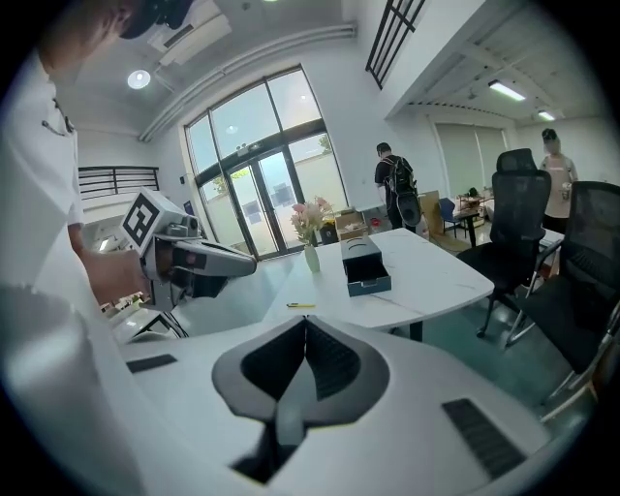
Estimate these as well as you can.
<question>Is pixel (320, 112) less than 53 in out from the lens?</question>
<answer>No.</answer>
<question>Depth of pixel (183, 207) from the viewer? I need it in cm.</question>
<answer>310.5 cm, roughly.</answer>
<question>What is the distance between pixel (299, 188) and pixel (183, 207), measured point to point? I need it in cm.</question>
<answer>I'd say 312.5 cm.</answer>
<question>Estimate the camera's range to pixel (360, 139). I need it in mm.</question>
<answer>Its depth is about 2472 mm.</answer>
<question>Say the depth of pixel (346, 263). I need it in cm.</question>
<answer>54.4 cm.</answer>
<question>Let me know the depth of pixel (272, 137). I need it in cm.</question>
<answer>Pixel (272, 137) sits about 278.9 cm away.</answer>
